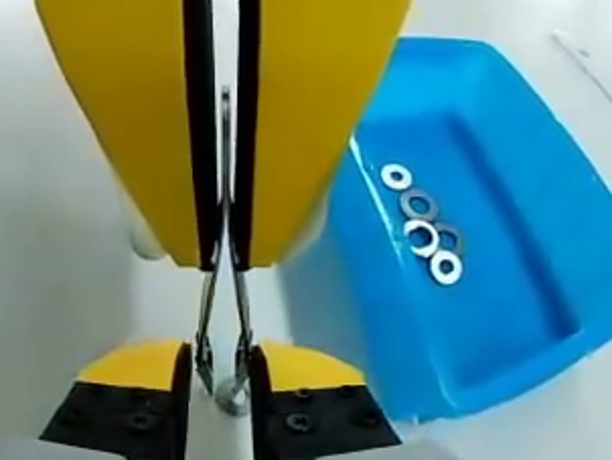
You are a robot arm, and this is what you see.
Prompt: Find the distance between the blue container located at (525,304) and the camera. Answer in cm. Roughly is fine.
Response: 18 cm

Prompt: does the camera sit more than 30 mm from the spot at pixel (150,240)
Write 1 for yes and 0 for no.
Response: 1

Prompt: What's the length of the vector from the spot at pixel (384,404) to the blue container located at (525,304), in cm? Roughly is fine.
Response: 8 cm

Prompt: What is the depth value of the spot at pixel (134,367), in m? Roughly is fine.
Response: 0.09 m

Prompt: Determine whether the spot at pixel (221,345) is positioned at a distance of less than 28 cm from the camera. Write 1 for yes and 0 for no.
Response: 1

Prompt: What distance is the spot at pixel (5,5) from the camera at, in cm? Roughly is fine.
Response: 27 cm

